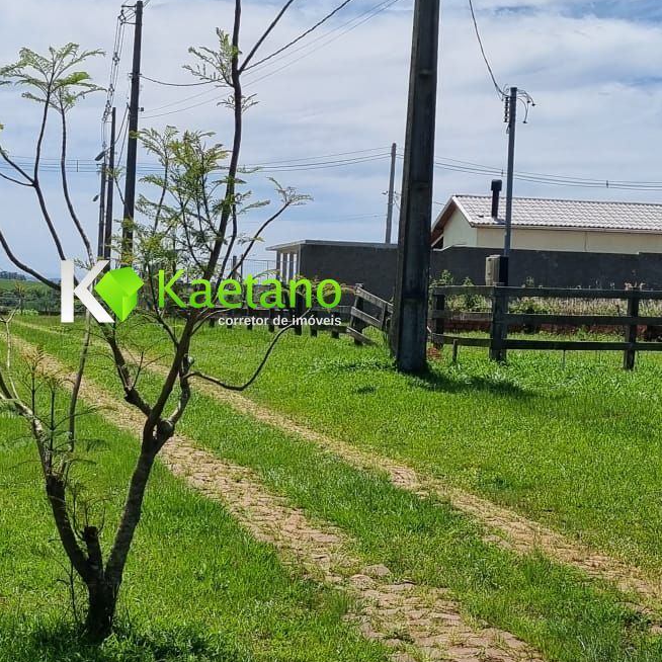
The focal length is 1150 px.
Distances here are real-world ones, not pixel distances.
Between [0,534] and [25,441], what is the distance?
122 inches

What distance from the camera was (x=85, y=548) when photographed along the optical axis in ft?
17.0

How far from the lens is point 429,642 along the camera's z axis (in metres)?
5.27

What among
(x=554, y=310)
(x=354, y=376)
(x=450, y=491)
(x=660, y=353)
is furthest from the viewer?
(x=554, y=310)

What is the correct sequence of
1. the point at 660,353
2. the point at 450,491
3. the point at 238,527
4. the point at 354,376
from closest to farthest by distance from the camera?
the point at 238,527 → the point at 450,491 → the point at 354,376 → the point at 660,353

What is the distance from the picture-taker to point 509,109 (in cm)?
4443

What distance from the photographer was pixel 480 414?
12.1 meters

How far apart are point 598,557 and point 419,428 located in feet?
14.7

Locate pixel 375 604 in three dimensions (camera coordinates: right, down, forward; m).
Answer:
(0.21, 1.36, 5.82)

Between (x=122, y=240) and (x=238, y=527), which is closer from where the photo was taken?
(x=122, y=240)

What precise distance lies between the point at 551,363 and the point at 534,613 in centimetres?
1101

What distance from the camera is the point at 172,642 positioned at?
15.9 ft

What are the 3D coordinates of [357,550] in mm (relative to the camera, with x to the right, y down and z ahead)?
(151, 1309, 6979)

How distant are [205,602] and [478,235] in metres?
46.0

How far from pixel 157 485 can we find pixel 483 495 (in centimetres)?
242

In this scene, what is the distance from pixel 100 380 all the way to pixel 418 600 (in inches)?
384

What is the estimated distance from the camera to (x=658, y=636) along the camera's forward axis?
5488 mm

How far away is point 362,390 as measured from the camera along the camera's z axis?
45.3ft

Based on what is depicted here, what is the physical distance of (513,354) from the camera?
64.9 ft

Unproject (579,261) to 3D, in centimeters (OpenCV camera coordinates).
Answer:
(854, -243, 4100)

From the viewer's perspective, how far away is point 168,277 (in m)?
4.56

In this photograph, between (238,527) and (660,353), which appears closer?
(238,527)
